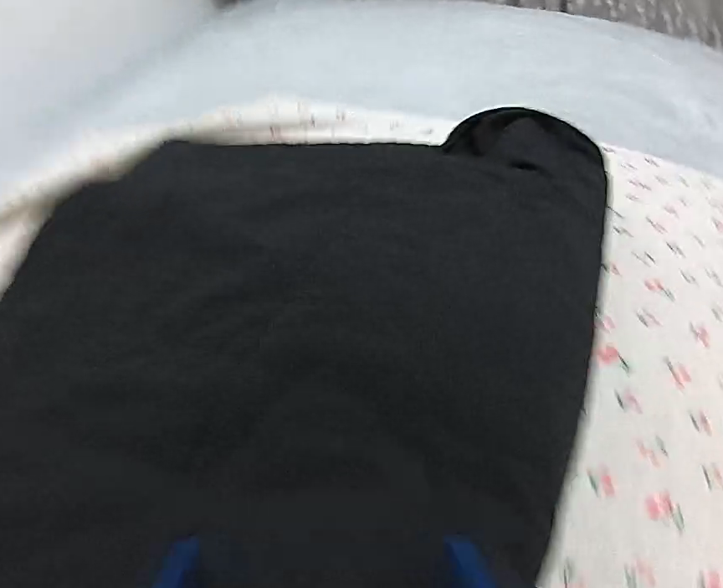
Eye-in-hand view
Please tell me whether the spot at pixel (x=228, y=76) or the spot at pixel (x=473, y=397) is farther from the camera. spot at pixel (x=228, y=76)
So how far away from us is the spot at pixel (x=277, y=425) in this picture (millimetres)? 146
is the camera less than 200 millimeters away from the spot at pixel (x=613, y=344)
(Y/N) N
How far into the scene is the spot at pixel (x=433, y=116), counting from the camera (millimetres)? 521
Has the spot at pixel (x=249, y=385) got more than 360 millimeters of space between it and the camera? (Y/N) N
Tell me how far into the scene the spot at pixel (x=538, y=166) sits, measured from the camera. [millimetres] 283
